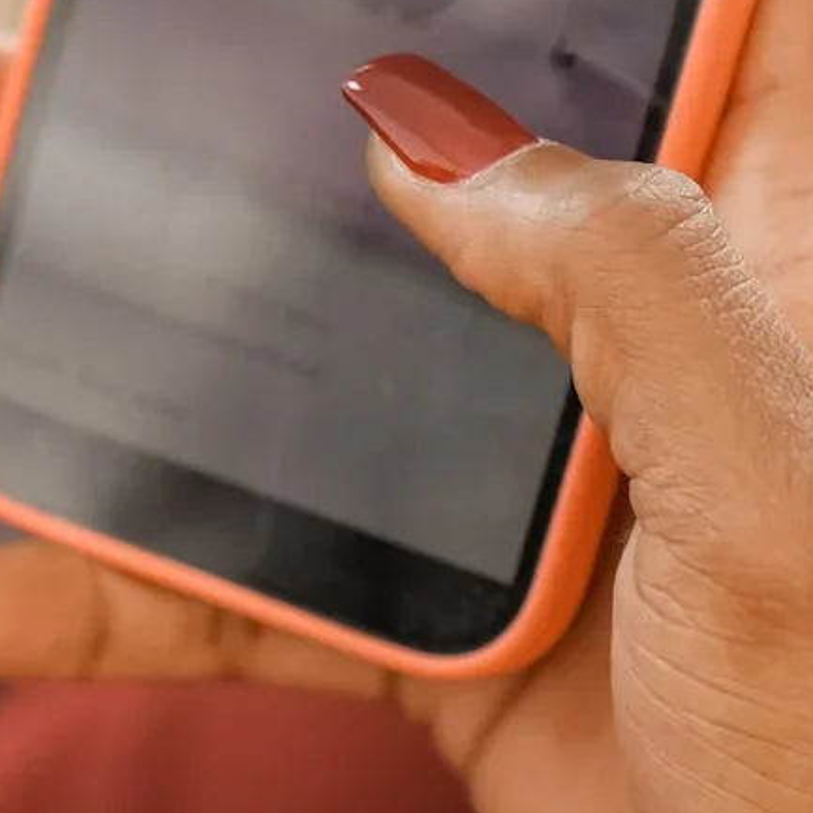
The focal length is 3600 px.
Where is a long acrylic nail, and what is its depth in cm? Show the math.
Location: (434, 117)
Opposite edges: (350, 77), (517, 153)
Apparent span = sqrt((517 - 350)^2 + (153 - 77)^2) = 183 px
Actual span: about 1.7 cm
Distance = focal length * actual span / apparent span = 3600 * 1.7 / 183 = 33.4 cm
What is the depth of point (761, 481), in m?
0.291
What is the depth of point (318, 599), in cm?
36.1
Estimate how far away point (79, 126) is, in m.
0.373
